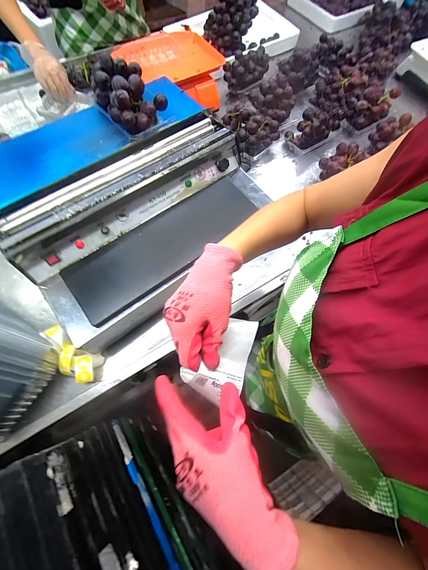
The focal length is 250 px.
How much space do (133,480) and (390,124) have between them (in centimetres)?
104.2

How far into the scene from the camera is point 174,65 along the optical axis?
713mm

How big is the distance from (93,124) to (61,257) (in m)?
0.30

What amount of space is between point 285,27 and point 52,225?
3.436ft

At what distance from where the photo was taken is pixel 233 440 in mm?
220

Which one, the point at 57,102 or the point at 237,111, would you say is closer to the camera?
the point at 237,111

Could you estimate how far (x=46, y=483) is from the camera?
273mm

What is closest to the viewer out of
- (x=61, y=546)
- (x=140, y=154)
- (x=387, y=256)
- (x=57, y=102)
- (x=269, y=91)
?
(x=387, y=256)

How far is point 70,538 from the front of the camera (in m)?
0.26

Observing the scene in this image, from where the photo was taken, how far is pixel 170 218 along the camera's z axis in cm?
48.8

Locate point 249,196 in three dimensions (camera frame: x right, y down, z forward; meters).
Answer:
(0.078, -0.193, 0.539)

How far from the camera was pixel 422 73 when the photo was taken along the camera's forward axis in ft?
2.63

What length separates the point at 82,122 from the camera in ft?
1.73

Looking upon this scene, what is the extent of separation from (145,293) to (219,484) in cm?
31.6

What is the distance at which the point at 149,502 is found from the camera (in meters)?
0.48

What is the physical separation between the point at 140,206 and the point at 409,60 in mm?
1021

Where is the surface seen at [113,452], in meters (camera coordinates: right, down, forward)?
(-0.186, 0.309, 0.455)

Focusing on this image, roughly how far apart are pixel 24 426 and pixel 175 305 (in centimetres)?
41.6

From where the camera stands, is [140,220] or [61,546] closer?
[61,546]

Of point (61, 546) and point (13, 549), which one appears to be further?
point (61, 546)

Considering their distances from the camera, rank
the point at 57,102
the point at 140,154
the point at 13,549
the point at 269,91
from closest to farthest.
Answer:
the point at 13,549 < the point at 140,154 < the point at 269,91 < the point at 57,102

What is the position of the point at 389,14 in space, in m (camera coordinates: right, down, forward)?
(0.587, -0.905, 0.827)

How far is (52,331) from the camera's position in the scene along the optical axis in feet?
1.59
